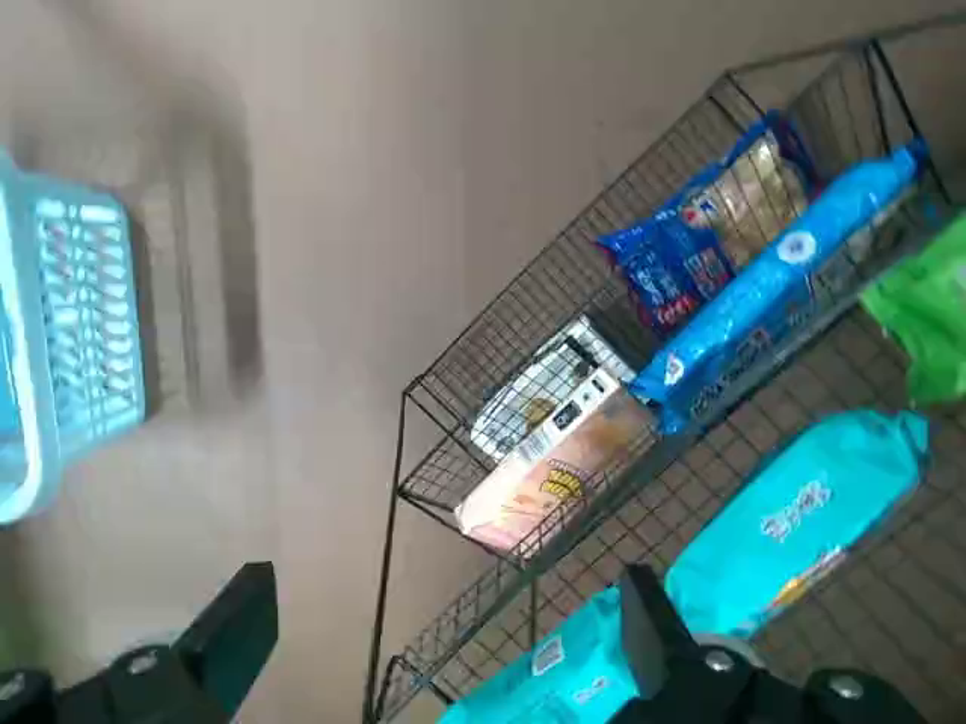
Query: Move the jaws to point at the long blue pack at x=787, y=264: how far each way? A rough figure will do.
Result: right by 20cm and up by 9cm
Query: How far must the fingertips go to be at the pale box at x=553, y=453? A rough figure will do.
Result: 26cm
Query: Tell me whether the green bag at x=919, y=302 is left or right of the end effector.
Result: right
Query: What's the camera's distance to the green bag at x=919, y=302? A rough figure will do.
Result: 20cm
Query: In the gripper's frame, what's the up/down move from the current aim to the green bag at x=919, y=302? A rough figure will do.
Result: up by 7cm
